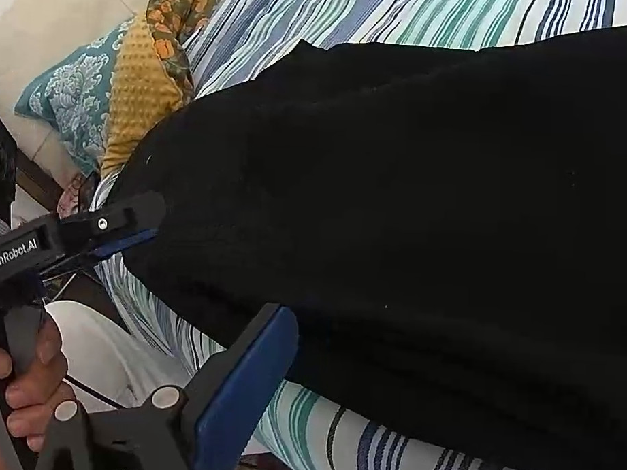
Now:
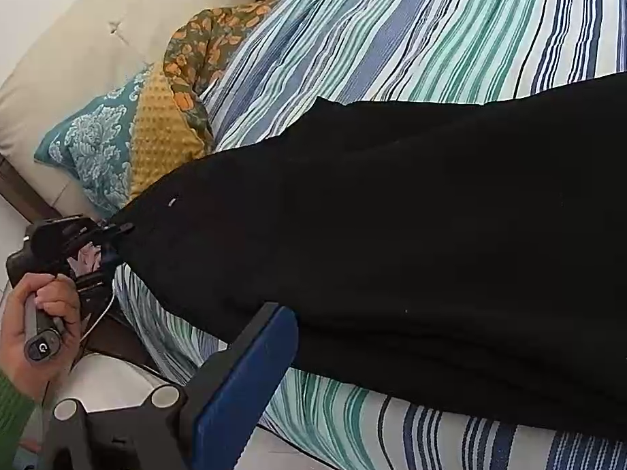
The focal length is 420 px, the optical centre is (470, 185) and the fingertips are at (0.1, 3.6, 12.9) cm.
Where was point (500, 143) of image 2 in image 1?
[505, 98]
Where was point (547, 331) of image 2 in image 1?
[551, 352]
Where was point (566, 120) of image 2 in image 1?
[582, 68]
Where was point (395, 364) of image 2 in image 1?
[361, 373]
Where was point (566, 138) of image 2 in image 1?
[581, 91]
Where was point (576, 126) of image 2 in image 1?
[597, 83]
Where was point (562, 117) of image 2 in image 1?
[577, 65]
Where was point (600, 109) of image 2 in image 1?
[626, 59]
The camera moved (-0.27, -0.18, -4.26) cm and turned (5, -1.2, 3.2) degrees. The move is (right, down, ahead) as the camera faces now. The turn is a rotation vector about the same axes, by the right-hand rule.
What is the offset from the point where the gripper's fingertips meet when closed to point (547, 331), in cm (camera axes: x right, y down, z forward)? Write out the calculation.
Match in image 1: (551, 352)
Lens distortion: noticeable, but triangulation still works here
With the camera's turn undone = (551, 352) rotated by (-5, 1.2, -3.2) degrees = (574, 392)
Disparity in y = 392 - 331 = 61 px
Pixels from centre = 392 - 185 = 207 px
Depth = (focal length × move down - pixels from centre × move ahead) / disparity = (420 × (-0.18) - 207 × (-4.26)) / 61 = (-75.6 - (-881.82)) / 61 = 806.22 / 61 = 13.2 cm
Right of the camera ≈ 2.6 cm
Down from the camera ≈ 4.9 cm
Offset = (right, down, depth) - fingertips = (2.6, 4.9, 13.2) - (0.1, 3.6, 12.9) = (2.5, 1.3, 0.3) cm
Between the fingers? maybe
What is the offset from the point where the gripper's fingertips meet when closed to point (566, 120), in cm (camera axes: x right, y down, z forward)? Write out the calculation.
Match in image 1: (582, 68)
Lens distortion: too large to triangulate
Estimated depth ≈ 18.5 cm
Right of the camera = (x - centre x) × depth / focal length = (566 - 470) × 18.5 / 420 = 4.2 cm
Down from the camera = (y - centre y) × depth / focal length = (120 - 185) × 18.5 / 420 = -2.9 cm
Offset = (right, down, depth) - fingertips = (4.2, -2.9, 18.5) - (0.1, 3.6, 12.9) = (4.1, -6.5, 5.6) cm
Between the fingers? no
